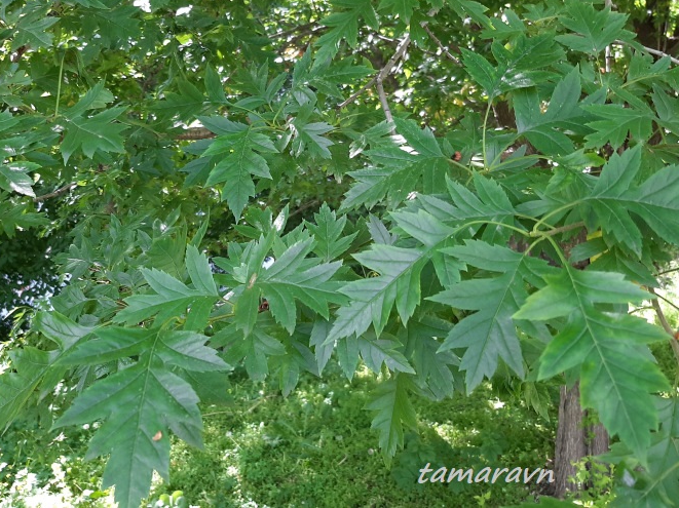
Hey, how wide's the tree trunk at (574,440)?
(A) 0.9 ft
(B) 2.1 ft
(C) 1.4 ft
(D) 0.6 ft
(D) 0.6 ft
